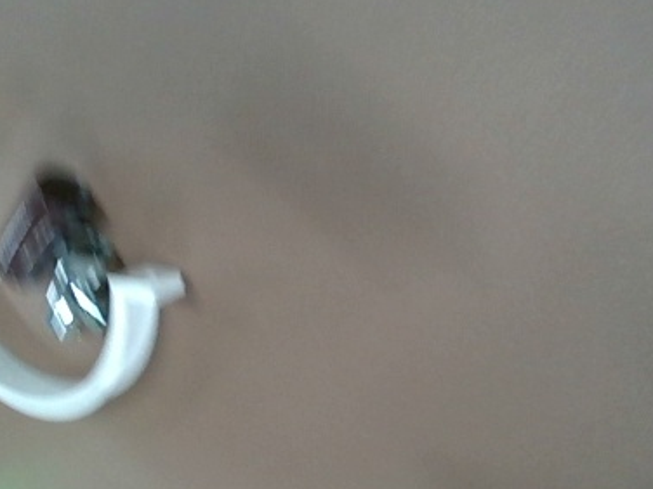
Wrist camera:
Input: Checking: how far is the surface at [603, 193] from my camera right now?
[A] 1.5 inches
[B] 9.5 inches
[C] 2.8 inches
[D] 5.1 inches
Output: [B]
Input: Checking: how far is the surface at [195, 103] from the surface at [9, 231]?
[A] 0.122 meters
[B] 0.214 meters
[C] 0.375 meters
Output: [A]
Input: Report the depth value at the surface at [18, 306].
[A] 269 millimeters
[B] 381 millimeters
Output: [B]
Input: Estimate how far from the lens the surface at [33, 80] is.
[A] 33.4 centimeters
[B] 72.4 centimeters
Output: [A]
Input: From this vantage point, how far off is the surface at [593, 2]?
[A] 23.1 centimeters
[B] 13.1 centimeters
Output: [A]
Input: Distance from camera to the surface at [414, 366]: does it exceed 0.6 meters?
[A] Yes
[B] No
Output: [B]
